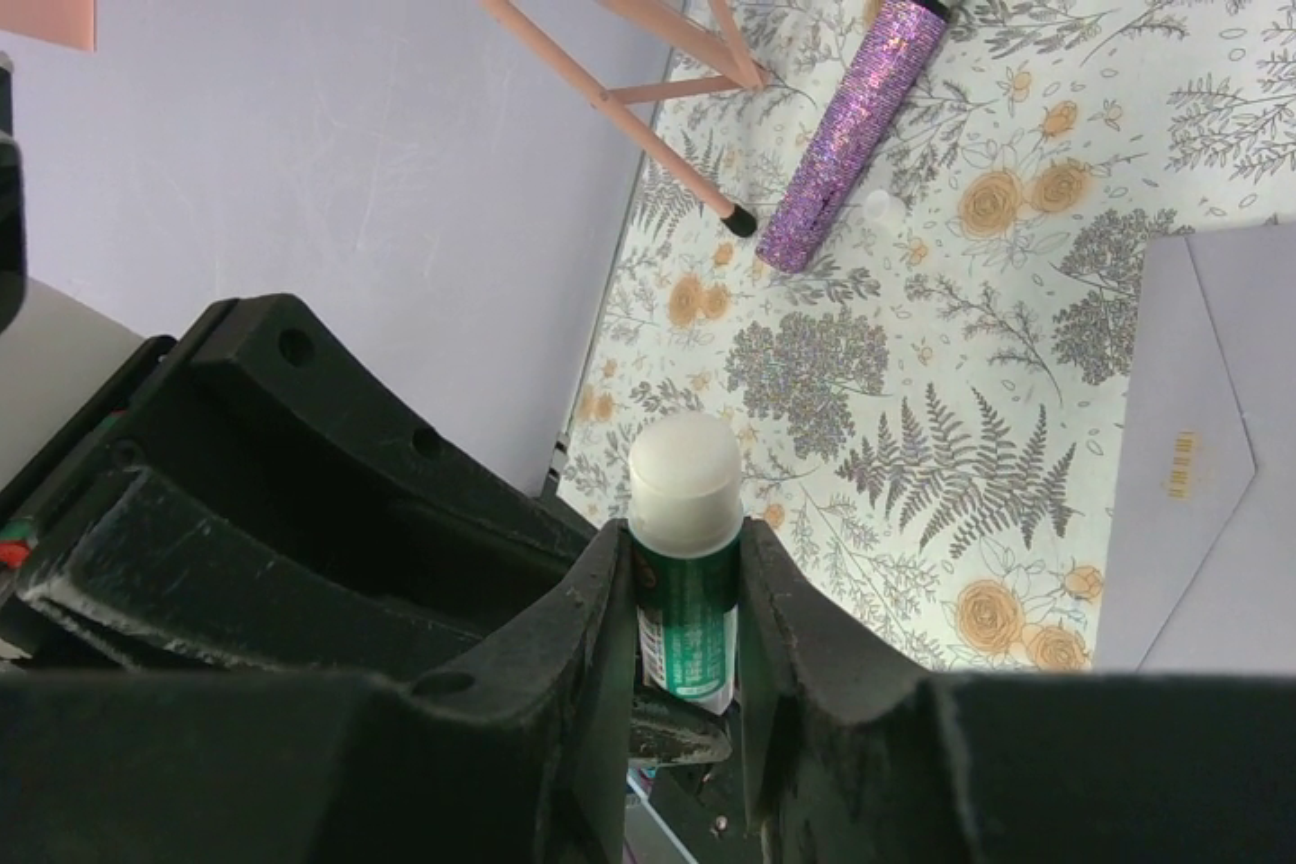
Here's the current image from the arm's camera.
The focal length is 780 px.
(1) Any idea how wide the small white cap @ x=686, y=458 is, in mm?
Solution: 17 millimeters
